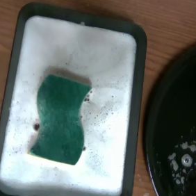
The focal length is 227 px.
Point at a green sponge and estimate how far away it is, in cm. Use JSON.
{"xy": [62, 118], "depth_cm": 31.2}
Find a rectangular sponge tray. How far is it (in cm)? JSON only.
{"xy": [139, 81], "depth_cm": 35.4}
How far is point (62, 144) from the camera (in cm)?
30.8
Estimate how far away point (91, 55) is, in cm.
34.9
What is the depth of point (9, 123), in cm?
31.3
